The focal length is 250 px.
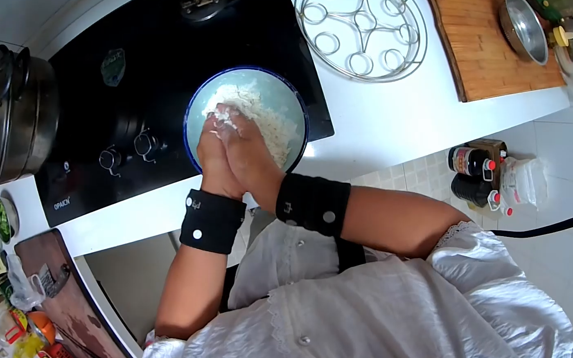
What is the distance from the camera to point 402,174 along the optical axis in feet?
4.195

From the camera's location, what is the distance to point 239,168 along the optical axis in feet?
0.810

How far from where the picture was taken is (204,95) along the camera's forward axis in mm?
355

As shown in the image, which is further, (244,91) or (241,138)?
(244,91)

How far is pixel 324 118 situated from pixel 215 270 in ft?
1.010

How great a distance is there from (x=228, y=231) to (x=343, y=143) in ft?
0.897

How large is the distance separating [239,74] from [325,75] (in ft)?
0.519

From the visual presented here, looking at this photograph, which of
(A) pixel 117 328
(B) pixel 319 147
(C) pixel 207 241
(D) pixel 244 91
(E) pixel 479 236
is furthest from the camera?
(A) pixel 117 328

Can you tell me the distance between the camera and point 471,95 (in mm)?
407

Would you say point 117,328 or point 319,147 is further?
point 117,328

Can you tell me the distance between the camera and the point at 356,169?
45.7 centimetres

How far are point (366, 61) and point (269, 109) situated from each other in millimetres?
212

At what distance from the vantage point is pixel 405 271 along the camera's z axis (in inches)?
7.24

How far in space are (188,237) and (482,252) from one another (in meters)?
0.277

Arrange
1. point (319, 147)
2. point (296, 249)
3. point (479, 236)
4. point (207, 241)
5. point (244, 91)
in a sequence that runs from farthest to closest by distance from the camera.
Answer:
point (319, 147)
point (244, 91)
point (296, 249)
point (207, 241)
point (479, 236)

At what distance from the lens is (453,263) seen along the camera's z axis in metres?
0.167

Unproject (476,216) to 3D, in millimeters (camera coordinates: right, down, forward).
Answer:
(1311, 247, 1361)

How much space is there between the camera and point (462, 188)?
1.219m

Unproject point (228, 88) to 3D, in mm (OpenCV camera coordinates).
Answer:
(-89, -141, 367)

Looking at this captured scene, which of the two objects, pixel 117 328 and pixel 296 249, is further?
pixel 117 328

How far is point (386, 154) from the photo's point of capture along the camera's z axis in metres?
0.461

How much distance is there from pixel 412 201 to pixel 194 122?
0.318 m

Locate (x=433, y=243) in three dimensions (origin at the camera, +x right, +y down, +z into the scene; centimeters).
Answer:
(13.9, 6.0, 20.4)
